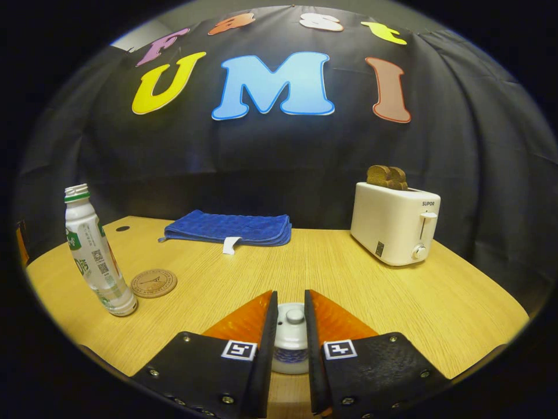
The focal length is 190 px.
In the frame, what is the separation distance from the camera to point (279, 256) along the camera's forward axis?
1.180ft

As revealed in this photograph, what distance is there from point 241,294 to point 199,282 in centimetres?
7.5

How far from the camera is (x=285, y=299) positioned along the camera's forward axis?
221 mm

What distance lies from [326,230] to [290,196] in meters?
0.156

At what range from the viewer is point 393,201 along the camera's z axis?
0.913 feet

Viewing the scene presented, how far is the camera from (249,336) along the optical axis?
76 mm

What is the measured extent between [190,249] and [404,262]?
44.3 centimetres

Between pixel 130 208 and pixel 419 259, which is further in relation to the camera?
pixel 130 208

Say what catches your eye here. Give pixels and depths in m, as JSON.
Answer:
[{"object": "white toaster", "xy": [395, 224], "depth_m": 0.276}, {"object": "round brown coaster", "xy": [153, 283], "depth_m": 0.221}, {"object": "white teapot lid", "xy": [293, 331], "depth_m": 0.095}, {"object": "folded blue cloth", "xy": [231, 227], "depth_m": 0.469}]

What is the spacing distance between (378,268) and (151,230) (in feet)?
2.020

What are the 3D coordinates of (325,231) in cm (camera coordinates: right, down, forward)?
(13.7, 7.4, 52.5)

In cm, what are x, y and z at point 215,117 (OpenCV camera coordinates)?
(-18.4, -30.1, 45.2)

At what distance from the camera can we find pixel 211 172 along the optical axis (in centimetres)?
50.9

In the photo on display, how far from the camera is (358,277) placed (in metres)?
0.268

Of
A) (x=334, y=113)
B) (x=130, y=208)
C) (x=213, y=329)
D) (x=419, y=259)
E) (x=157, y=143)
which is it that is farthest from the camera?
(x=130, y=208)

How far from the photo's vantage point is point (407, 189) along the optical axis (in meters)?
0.326

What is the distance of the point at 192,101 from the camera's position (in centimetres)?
43.7

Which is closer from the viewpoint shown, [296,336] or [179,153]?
[296,336]
